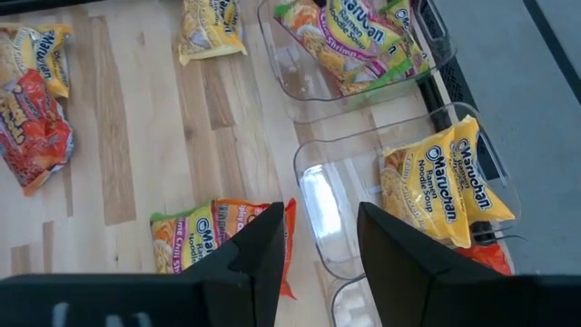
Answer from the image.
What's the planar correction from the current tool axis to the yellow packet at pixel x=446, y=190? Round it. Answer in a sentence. The in-plane displacement from the gripper axis to the yellow packet at pixel x=446, y=190 amounts to 18cm to the right and 10cm down.
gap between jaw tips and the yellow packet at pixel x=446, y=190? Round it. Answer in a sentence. The yellow packet at pixel x=446, y=190 lies roughly 31cm from the fingertips.
